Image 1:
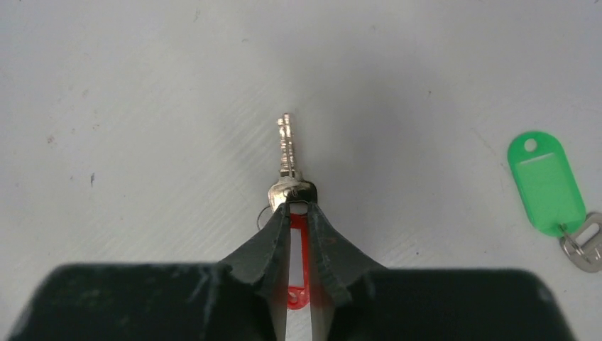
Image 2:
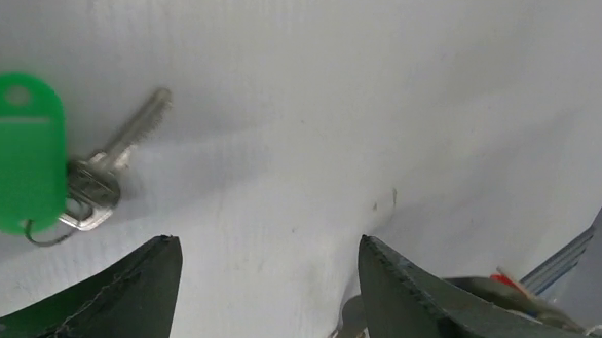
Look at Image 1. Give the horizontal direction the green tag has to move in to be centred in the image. left
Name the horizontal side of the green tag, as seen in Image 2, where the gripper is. right
